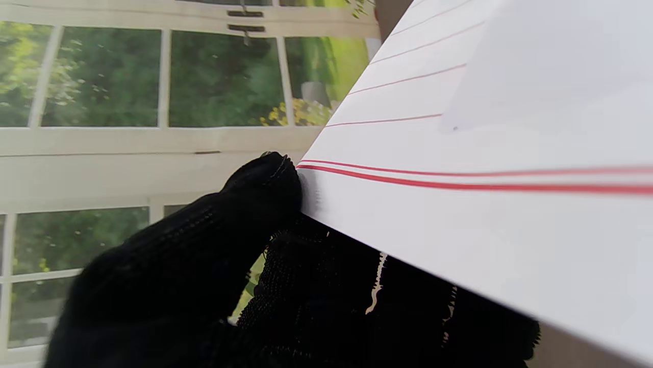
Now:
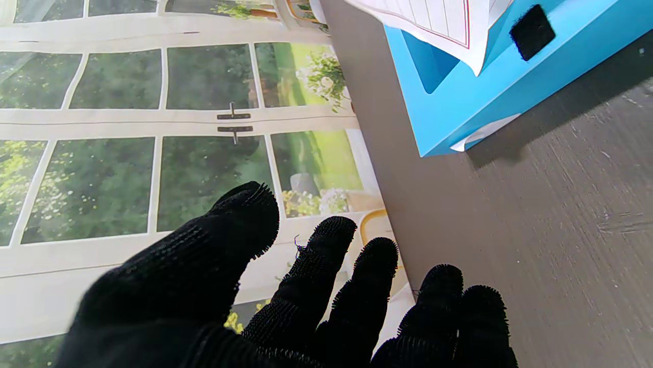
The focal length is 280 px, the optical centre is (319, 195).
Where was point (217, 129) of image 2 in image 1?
[227, 26]
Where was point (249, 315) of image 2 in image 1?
hidden
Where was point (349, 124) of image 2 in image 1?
[369, 32]
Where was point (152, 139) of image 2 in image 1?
[158, 32]
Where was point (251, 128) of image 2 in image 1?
[263, 28]
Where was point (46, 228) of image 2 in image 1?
[62, 113]
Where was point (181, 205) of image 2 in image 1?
[192, 104]
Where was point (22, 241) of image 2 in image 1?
[41, 124]
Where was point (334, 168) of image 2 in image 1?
[348, 80]
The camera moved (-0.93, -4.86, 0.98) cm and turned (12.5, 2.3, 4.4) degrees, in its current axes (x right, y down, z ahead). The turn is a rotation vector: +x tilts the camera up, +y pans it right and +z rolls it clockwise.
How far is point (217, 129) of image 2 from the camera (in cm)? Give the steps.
Match in image 1: (227, 26)
Lens distortion: small
Corrected for the turn = (227, 26) rotated by (-12.5, -2.3, -4.4) degrees = (214, 106)
Shift in y = 106 - 129 = -23 px
Pixels from centre = 106 - 195 = -89 px
Depth = (focal length * move down - pixels from centre * move ahead) / shift = (280 * (-4.86) - (-89) * 0.98) / (-23) = (-1360.8 - (-87.22)) / (-23) = -1273.58 / (-23) = 55.4 cm
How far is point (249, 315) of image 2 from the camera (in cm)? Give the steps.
Match in image 1: hidden, so can't triangulate
Depth by eye ≈ 41.5 cm
